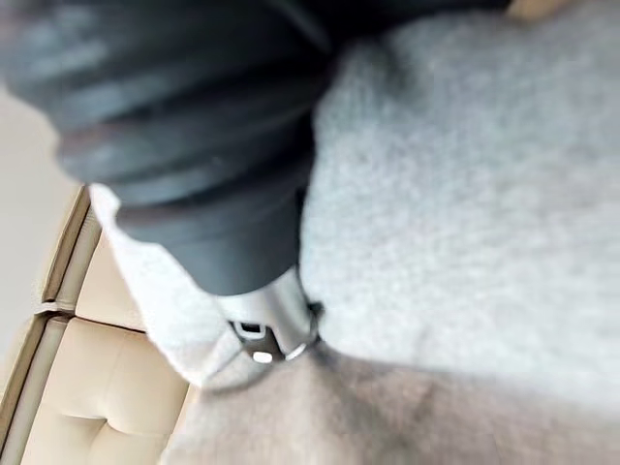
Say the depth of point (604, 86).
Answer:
approximately 4.7 centimeters
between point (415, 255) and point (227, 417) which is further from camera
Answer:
point (227, 417)
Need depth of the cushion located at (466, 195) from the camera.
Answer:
approximately 5.9 centimeters
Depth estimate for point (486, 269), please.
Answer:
approximately 5.9 centimeters
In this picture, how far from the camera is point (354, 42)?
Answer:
approximately 5.9 centimeters
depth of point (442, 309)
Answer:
approximately 6.5 centimeters
